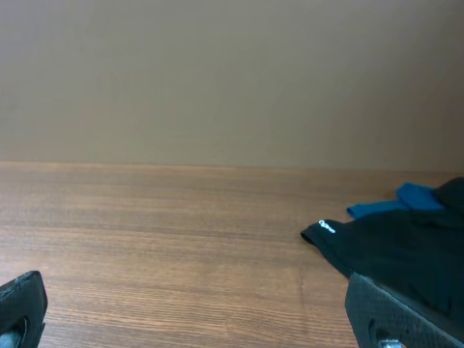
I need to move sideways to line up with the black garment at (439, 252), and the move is 11 in right.
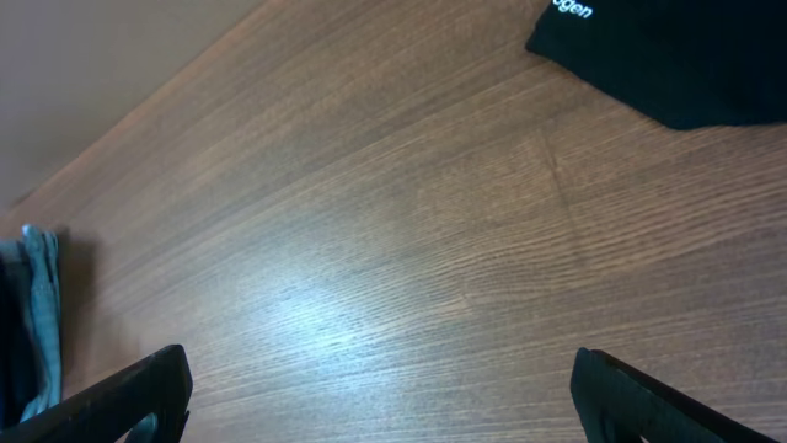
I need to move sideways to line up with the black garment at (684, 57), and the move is 6 in right.
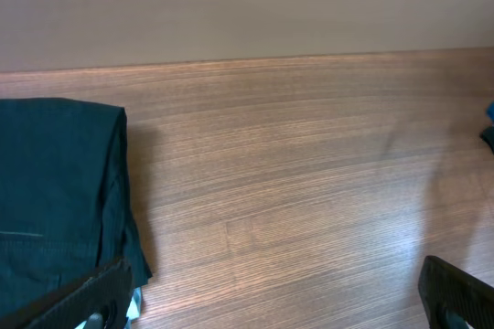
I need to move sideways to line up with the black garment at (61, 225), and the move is 10 in left.
